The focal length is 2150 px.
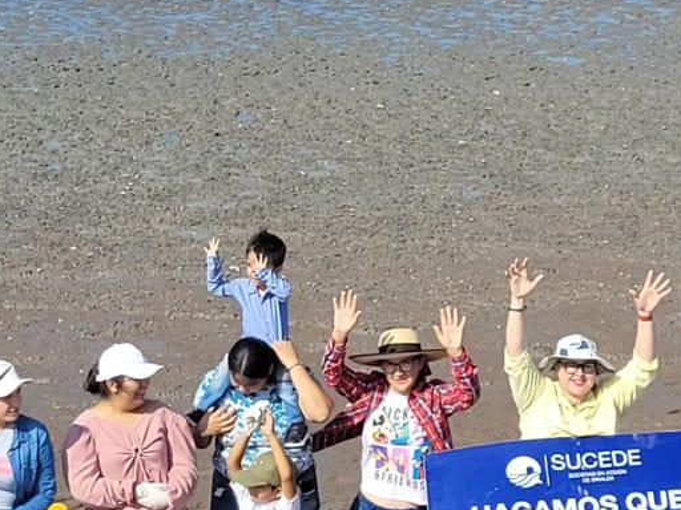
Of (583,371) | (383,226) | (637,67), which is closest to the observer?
(583,371)

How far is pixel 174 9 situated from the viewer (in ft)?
72.8

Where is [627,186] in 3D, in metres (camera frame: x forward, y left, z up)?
(16.06, -2.15, 0.51)

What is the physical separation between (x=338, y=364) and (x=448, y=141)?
8.67 meters

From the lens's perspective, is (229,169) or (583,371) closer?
(583,371)

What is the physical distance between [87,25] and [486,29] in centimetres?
393

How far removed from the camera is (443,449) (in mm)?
8634

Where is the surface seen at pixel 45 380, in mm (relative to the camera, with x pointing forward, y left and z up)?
(12699, 1691, -725)

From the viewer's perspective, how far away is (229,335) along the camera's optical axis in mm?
13255

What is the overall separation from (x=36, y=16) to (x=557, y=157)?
23.6 ft

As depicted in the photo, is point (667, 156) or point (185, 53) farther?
point (185, 53)

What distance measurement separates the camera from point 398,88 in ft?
62.2

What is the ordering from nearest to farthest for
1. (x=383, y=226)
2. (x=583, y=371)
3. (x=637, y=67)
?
(x=583, y=371) → (x=383, y=226) → (x=637, y=67)

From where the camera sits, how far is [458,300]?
1378cm

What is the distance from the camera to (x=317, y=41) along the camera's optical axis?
20801 mm

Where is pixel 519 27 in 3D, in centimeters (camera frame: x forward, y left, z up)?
(2159, -179, 230)

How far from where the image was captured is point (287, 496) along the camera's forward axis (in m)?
8.52

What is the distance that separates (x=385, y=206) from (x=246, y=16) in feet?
22.1

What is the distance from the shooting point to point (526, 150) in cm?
1702

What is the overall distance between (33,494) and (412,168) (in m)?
8.48

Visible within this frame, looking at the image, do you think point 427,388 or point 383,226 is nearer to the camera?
point 427,388

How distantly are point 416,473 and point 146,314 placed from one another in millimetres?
5208

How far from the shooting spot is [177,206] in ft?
51.3
